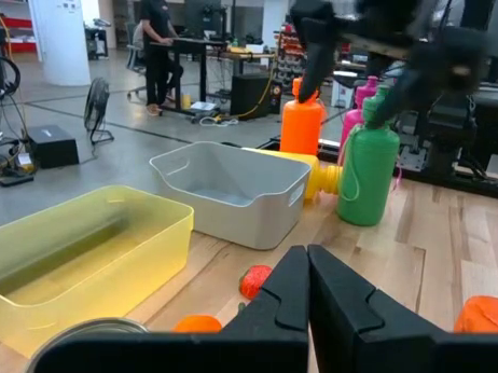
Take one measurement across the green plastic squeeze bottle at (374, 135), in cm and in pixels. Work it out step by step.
Actual size: about 19.6 cm
Endpoints: (355, 224), (386, 86)
Apparent size = sqrt((386 - 355)^2 + (224 - 86)^2) = 141 px
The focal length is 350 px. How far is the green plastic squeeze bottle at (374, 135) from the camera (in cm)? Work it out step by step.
Distance = focal length * actual size / apparent size = 350 * 19.6 / 141 = 48.7 cm
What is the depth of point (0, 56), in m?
3.391
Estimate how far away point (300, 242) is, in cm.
46.1
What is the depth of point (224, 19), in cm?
405.1
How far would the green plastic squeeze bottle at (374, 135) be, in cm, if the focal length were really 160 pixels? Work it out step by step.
Distance = focal length * actual size / apparent size = 160 * 19.6 / 141 = 22.2 cm
